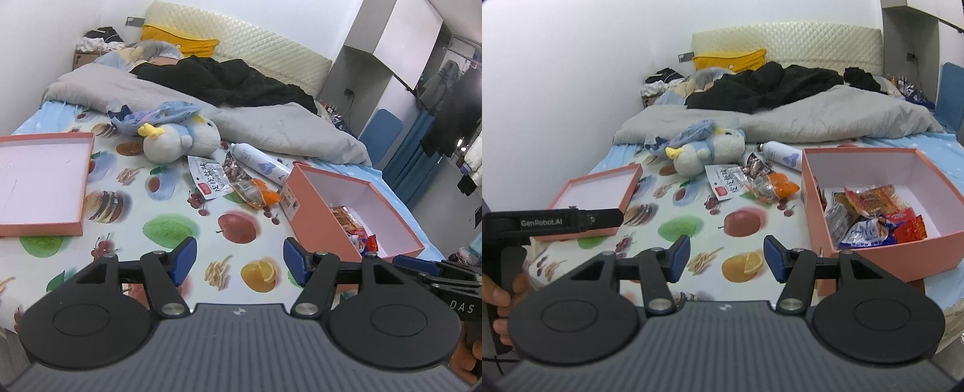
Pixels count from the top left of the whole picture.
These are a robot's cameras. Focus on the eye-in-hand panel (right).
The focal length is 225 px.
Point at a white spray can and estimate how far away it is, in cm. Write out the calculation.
Position in the image: (783, 155)
Opposite edges: (779, 164), (785, 144)
Size in the image = √((785 − 779)² + (164 − 144)²) = 21 px
Physical size ≈ 6.0 cm
Distance from the camera = focal length × physical size ÷ size in the image = 225 × 6.0 ÷ 21 = 64.3 cm
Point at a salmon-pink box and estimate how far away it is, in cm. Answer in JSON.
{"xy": [883, 259], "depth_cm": 24.3}
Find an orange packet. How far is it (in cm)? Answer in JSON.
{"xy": [780, 186], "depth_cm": 52.6}
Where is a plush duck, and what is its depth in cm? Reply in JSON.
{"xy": [705, 150], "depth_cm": 62.2}
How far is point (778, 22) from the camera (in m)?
1.581
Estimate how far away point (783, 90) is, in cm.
88.8
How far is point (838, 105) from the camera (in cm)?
77.6
